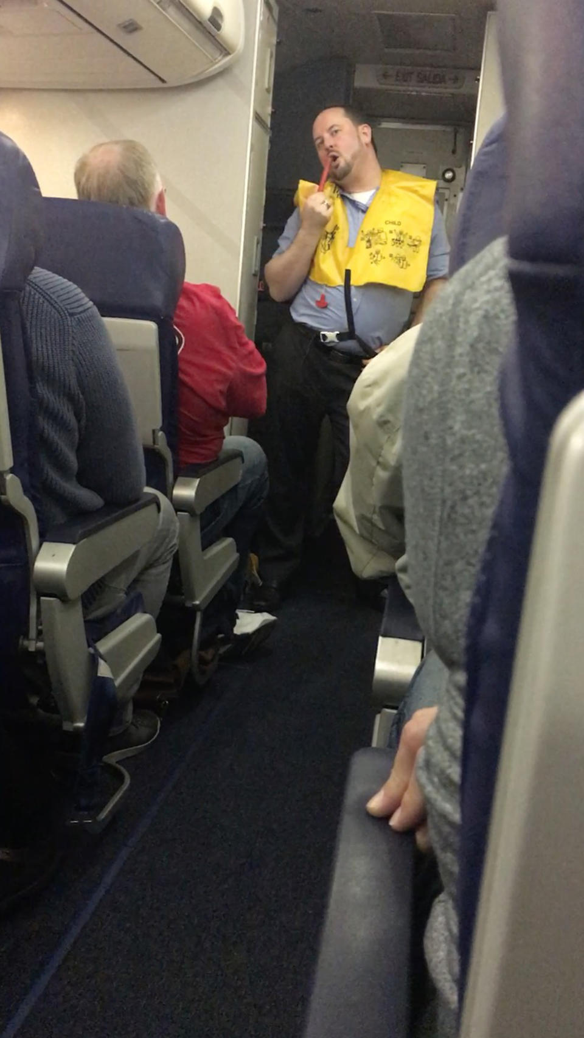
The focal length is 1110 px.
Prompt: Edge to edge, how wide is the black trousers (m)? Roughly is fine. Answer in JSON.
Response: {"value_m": 0.3}

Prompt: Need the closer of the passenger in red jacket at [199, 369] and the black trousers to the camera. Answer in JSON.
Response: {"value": "passenger in red jacket"}

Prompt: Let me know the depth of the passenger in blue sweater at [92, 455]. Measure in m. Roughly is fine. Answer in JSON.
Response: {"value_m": 2.2}

